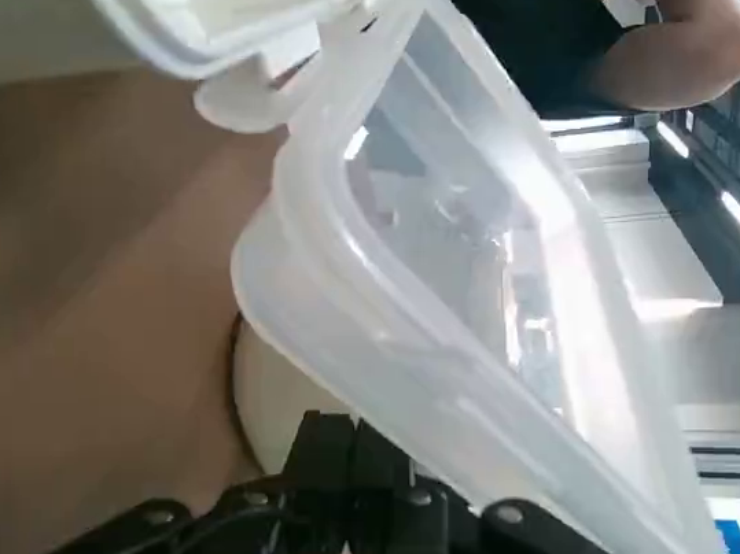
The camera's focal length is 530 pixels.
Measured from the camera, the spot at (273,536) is 9.4cm away.
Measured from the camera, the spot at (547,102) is 80.9cm away.
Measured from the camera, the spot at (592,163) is 561.7cm away.
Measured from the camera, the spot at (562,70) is 77.1cm away.
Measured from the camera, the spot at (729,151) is 435.7cm away.
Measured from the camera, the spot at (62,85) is 19.0cm away.
